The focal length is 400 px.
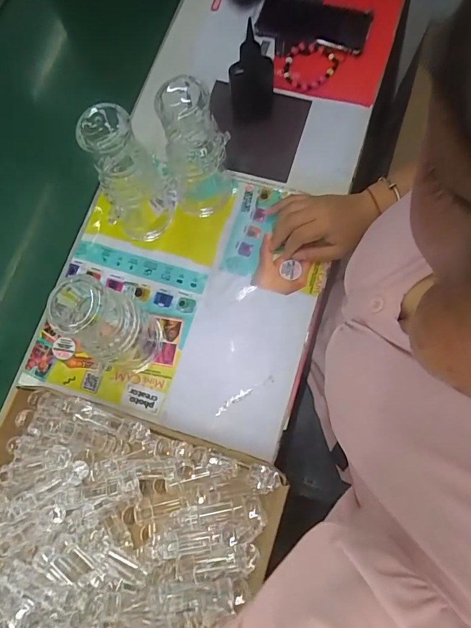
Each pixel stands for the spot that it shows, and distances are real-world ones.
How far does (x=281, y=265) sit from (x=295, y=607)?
36.5cm

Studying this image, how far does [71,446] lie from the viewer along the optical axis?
1.438 feet

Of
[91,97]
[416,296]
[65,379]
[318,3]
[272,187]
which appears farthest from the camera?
[91,97]

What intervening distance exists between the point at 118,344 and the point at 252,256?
0.22 meters

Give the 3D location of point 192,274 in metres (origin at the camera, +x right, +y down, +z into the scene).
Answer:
(-0.056, -0.052, 0.518)

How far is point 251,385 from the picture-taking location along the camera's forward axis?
0.48m

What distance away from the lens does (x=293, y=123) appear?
0.58 meters

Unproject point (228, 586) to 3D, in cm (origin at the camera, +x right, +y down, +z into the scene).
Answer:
(-0.7, 27.1, 39.5)

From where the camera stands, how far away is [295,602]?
10.16 inches

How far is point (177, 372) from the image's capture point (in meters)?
0.49

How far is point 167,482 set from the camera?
0.44m

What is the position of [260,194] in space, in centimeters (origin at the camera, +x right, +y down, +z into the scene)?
(3.4, -16.3, 54.4)

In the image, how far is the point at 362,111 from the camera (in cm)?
57.5

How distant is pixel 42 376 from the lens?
19.33 inches

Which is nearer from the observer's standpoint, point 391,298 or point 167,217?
point 391,298

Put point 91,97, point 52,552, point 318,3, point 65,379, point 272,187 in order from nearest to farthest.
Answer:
point 52,552 → point 65,379 → point 272,187 → point 318,3 → point 91,97

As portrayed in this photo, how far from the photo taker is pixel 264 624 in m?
0.25

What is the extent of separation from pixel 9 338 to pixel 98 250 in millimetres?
267

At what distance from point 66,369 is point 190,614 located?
298 mm

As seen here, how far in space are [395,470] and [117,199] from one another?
378 mm

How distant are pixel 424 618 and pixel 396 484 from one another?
0.08 meters

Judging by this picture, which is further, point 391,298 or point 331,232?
point 331,232

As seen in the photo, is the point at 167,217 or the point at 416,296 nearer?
the point at 416,296
